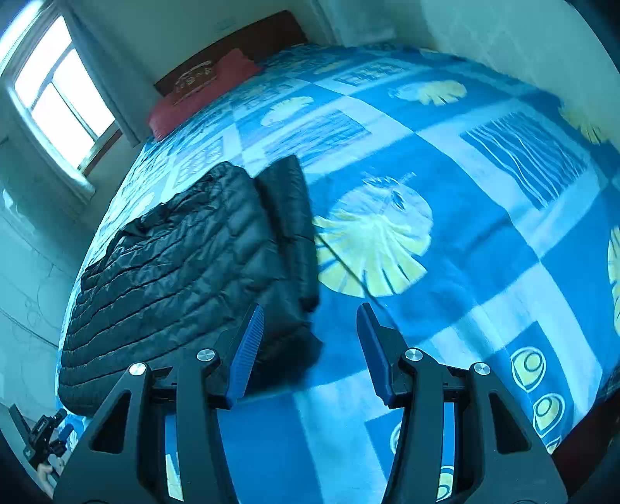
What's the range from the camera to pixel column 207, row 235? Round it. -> approx. 25 centimeters
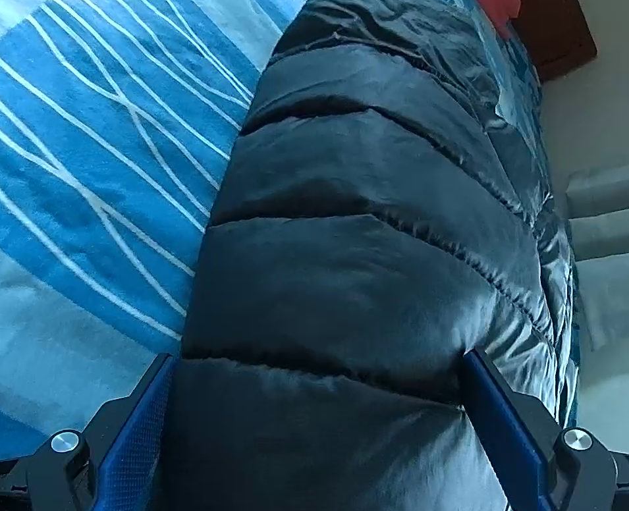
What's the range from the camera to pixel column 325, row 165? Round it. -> approx. 12 centimeters
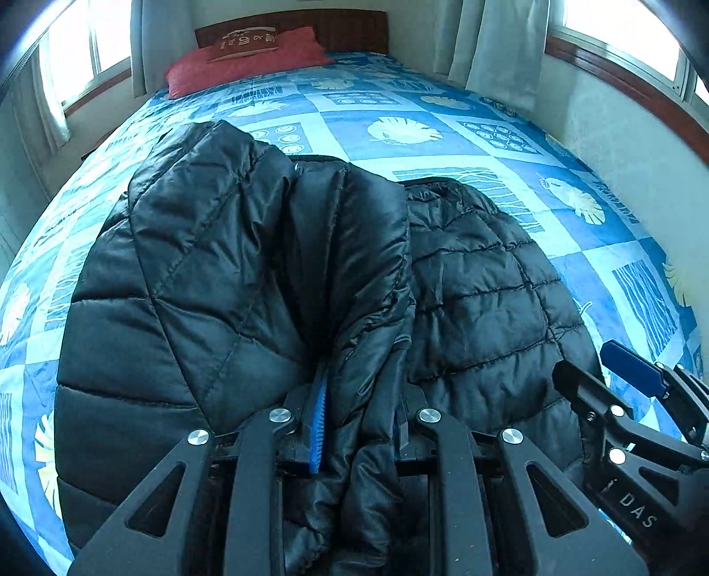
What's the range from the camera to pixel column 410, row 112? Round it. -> approx. 49 centimeters
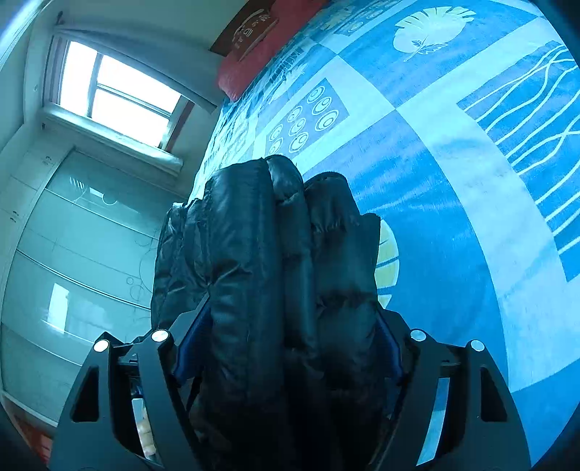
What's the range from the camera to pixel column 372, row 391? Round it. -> approx. 8 centimeters
